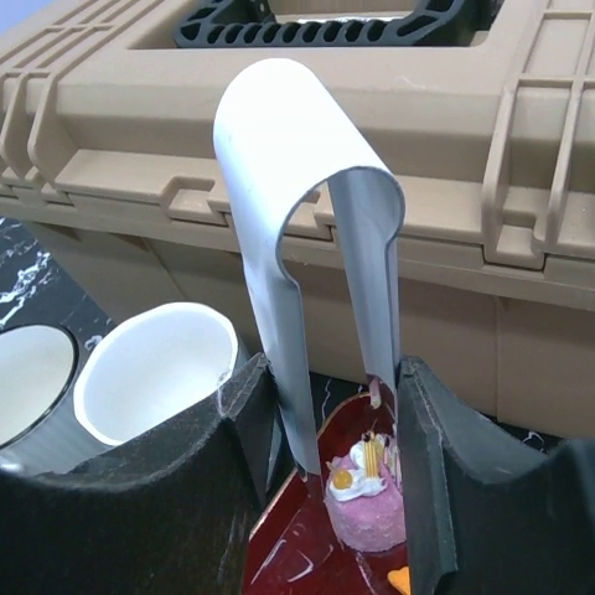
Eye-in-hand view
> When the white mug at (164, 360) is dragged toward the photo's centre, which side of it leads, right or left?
right
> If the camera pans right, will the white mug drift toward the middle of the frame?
no
